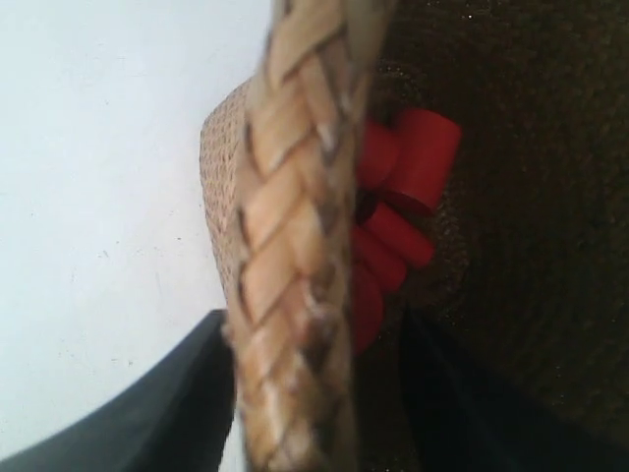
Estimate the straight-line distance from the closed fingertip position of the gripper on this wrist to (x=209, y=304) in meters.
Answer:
0.177

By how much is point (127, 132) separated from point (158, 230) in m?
0.056

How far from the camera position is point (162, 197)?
27.4 centimetres

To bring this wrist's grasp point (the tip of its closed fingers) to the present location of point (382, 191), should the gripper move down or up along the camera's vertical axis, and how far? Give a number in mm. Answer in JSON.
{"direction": "up", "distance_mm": 46}

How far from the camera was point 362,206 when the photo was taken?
12.50 inches

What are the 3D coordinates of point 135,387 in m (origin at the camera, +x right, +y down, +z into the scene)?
(-0.030, 0.030, 0.083)

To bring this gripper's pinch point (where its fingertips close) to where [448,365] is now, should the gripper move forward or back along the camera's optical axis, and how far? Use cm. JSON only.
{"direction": "back", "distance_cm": 2.3}

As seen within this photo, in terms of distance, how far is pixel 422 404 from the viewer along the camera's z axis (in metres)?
0.113

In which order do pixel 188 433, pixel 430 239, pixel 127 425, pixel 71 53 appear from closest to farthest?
pixel 127 425
pixel 188 433
pixel 71 53
pixel 430 239

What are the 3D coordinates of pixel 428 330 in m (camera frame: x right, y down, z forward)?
(0.027, 0.027, 0.112)

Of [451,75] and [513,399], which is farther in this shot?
[451,75]

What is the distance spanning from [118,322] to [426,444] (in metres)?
0.200

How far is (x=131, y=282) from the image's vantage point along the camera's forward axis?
26.6cm

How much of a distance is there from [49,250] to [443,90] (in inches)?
9.57

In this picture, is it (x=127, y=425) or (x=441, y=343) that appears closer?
(x=127, y=425)

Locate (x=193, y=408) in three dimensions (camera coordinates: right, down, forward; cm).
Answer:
(-2.4, 3.8, 9.6)

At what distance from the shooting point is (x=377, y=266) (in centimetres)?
30.4

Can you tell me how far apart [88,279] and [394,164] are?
0.182 meters

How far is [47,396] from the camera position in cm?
24.8

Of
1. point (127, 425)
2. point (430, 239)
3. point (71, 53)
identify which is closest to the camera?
point (127, 425)

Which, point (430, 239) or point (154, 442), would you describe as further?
point (430, 239)

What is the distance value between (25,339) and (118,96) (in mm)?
134

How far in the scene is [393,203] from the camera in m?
0.310

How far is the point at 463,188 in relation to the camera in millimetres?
333

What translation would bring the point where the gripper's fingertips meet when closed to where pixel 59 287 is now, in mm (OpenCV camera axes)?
(-132, 6, 132)

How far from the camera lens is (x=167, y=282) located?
0.899ft
